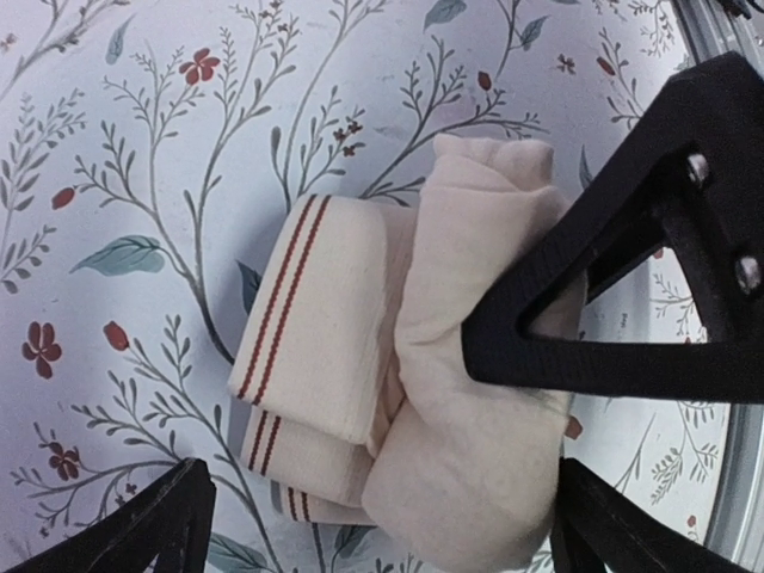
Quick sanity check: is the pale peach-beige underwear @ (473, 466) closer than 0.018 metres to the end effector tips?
no
